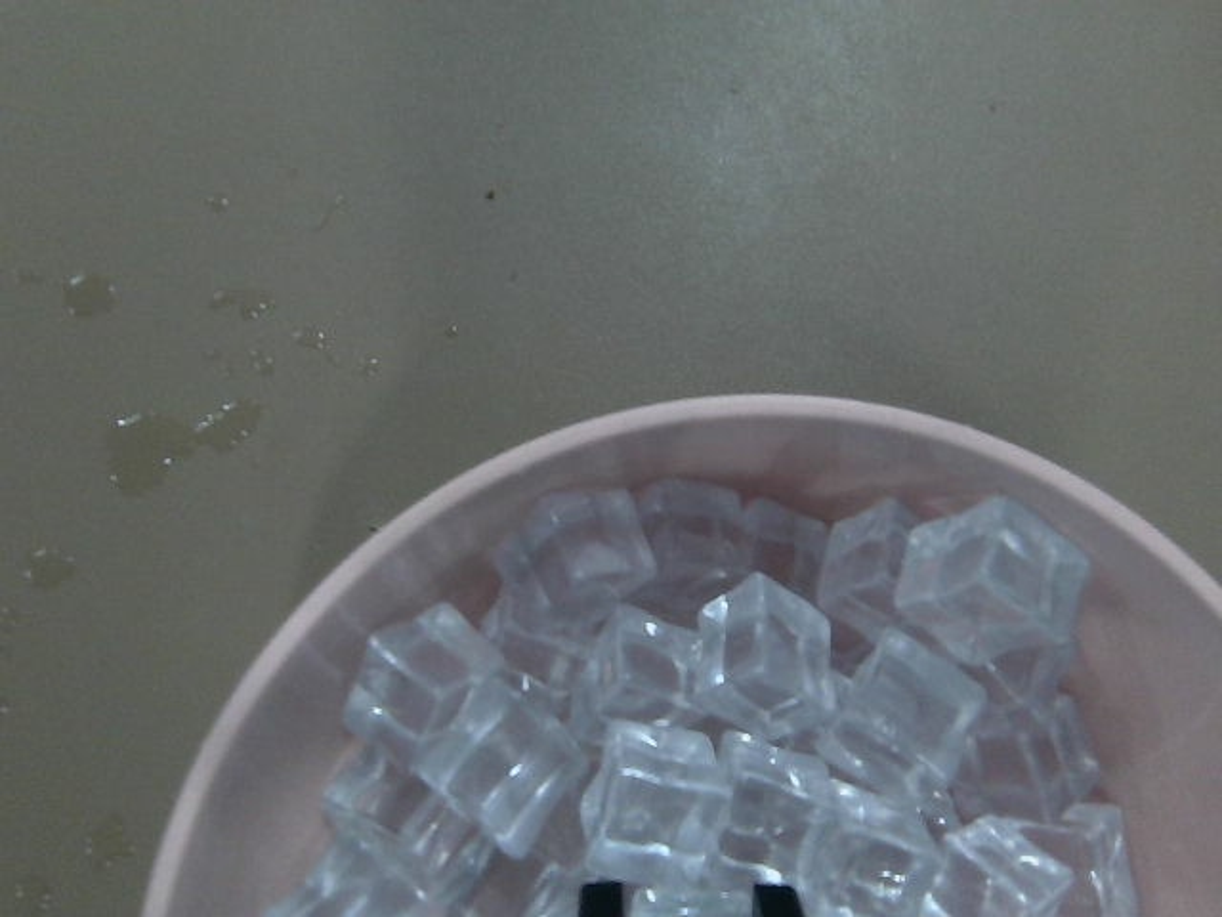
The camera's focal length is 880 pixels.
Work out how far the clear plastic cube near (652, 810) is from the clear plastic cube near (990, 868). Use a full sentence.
Measured point to point, the clear plastic cube near (652, 810) and the clear plastic cube near (990, 868) are 7.0 cm apart.
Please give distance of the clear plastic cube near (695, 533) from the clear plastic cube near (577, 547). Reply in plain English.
Straight-line distance, the clear plastic cube near (695, 533) to the clear plastic cube near (577, 547): 2.5 cm.
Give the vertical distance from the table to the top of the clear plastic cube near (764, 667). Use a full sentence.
The top of the clear plastic cube near (764, 667) is 6.1 cm above the table.
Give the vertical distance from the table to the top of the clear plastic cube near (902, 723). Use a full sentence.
The top of the clear plastic cube near (902, 723) is 6.6 cm above the table.
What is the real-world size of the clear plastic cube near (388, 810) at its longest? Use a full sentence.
At its longest, the clear plastic cube near (388, 810) measures roughly 3.4 cm.
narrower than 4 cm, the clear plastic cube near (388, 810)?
yep
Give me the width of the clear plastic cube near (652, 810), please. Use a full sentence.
The estimated width of the clear plastic cube near (652, 810) is 2.5 cm.
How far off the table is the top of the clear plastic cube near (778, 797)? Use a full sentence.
The top of the clear plastic cube near (778, 797) is 6.6 cm above the table.
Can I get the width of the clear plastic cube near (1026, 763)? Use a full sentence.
The clear plastic cube near (1026, 763) has a width of 3.1 cm.
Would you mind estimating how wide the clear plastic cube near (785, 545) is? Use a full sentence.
For the clear plastic cube near (785, 545), the width is 1.7 cm.
